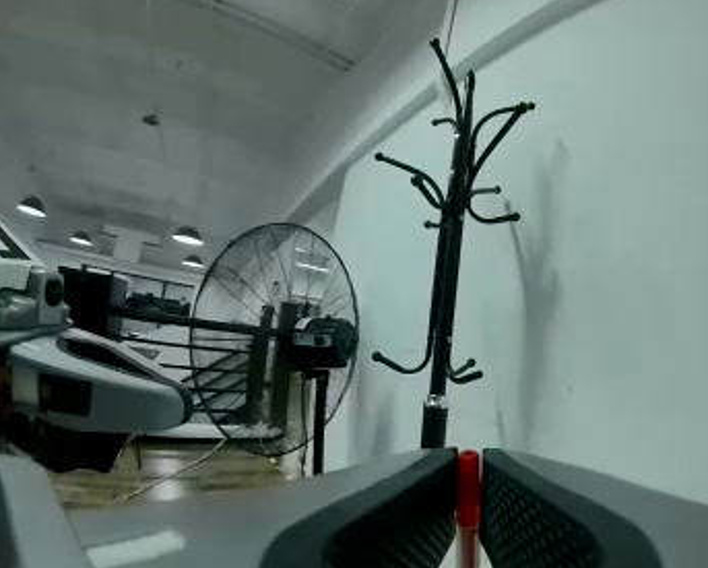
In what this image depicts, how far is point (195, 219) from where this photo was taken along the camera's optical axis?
18.505ft

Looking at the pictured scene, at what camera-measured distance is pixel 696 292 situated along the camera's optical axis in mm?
296

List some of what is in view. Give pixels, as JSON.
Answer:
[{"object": "pen", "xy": [469, 564]}]

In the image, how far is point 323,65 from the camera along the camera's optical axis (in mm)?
2760

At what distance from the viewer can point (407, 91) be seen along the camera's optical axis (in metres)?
1.40

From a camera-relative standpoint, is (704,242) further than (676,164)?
No

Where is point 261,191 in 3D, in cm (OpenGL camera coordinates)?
(-150.5, 144.4, -510.5)

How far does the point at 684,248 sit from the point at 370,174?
151.3 cm

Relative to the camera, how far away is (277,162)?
4539mm

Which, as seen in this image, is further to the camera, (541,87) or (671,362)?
(541,87)

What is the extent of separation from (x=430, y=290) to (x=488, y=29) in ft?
3.27

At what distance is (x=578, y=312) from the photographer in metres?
0.50

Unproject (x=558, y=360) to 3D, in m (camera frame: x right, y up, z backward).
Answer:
(0.401, -0.158, -0.520)

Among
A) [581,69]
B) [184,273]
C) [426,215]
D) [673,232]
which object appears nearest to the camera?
[673,232]

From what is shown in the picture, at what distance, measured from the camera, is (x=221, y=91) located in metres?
3.37

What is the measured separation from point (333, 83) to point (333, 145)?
1165 millimetres

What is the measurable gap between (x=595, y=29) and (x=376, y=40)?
2203 millimetres

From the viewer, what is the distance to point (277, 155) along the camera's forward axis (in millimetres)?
4447
